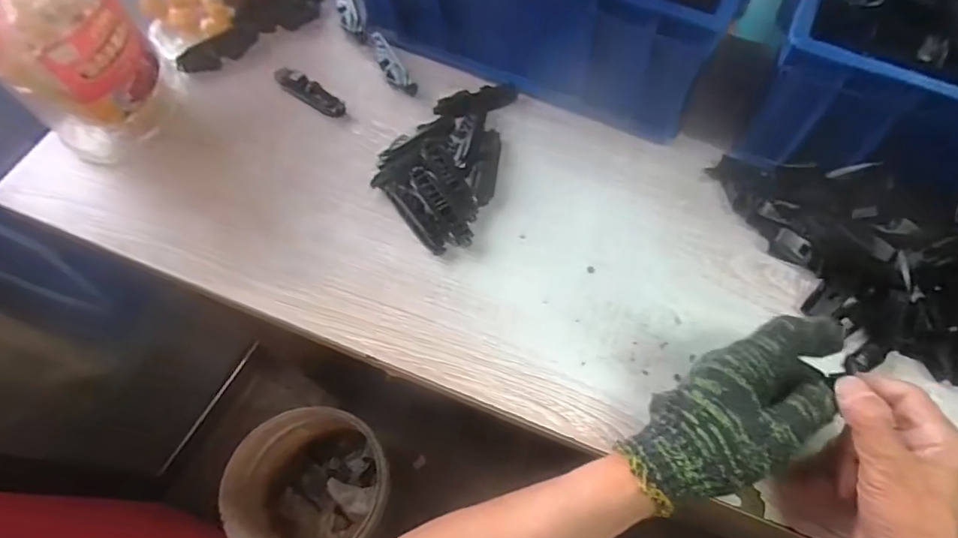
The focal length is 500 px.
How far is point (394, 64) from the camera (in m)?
0.475
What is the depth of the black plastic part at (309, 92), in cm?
46.5
